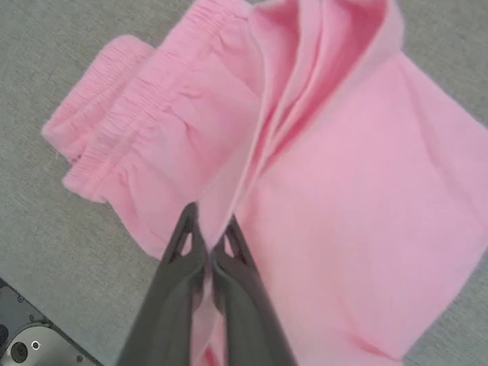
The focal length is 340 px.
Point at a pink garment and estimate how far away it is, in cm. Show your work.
Location: (376, 157)
Opposite edges: (169, 34), (454, 296)
Size in pixels = sqrt((454 - 169)**2 + (296 - 34)**2) = 387 px
Physical size ~ 18.0 cm
Depth = focal length * physical size / size in pixels = 340 * 18.0 / 387 = 15.8 cm
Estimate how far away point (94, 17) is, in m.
0.193
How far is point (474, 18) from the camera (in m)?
0.161
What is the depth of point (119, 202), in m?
0.167
